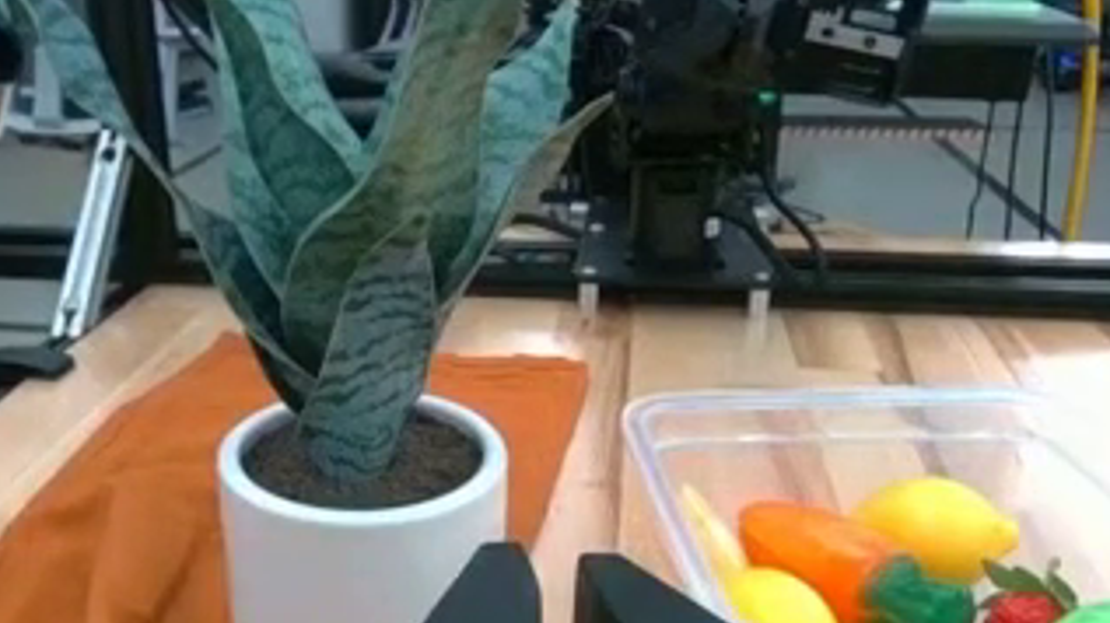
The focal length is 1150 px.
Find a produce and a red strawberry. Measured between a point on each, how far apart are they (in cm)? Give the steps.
Produce: at (933, 516), depth ≈ 39.9 cm
Red strawberry: at (1034, 600), depth ≈ 35.8 cm
Difference across the image ≈ 2.7 cm
Depth difference = 39.9 − 35.8 = 4.1 cm
Distance = √(difference across the image² + depth difference²) = √(2.7² + 4.1²) = 4.9 cm
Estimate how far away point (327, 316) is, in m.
0.324
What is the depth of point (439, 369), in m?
0.637
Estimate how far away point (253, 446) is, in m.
0.372
